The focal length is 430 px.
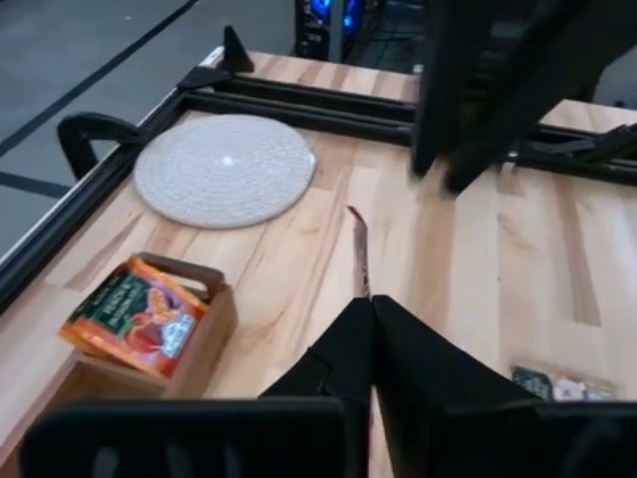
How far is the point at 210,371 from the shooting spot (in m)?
0.319

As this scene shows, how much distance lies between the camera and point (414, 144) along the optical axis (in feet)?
0.408

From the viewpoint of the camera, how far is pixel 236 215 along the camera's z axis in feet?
1.421

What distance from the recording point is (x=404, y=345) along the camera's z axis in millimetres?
76

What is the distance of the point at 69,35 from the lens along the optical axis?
9.145 feet

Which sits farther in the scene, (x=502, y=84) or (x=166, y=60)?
(x=166, y=60)

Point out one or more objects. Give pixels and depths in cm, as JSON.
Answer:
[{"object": "black frame rail", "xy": [307, 108], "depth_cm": 55.8}, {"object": "round pale disc", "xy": [226, 167], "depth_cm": 48.4}]

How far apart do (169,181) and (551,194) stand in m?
0.422

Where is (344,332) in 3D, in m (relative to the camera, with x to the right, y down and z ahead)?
(0.005, 0.018, 0.083)

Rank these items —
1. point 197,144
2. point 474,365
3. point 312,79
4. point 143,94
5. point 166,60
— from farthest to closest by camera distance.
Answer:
point 166,60 > point 143,94 > point 312,79 > point 197,144 > point 474,365

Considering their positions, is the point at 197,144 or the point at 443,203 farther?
the point at 197,144

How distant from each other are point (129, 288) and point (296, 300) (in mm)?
136

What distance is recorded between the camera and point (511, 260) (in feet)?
1.332

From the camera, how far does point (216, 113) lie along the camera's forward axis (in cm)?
57.4

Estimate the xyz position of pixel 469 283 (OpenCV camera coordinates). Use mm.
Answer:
(138, 41, 388)

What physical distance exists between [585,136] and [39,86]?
2.645 m

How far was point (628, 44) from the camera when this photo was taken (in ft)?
0.322

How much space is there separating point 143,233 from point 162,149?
4.94 inches
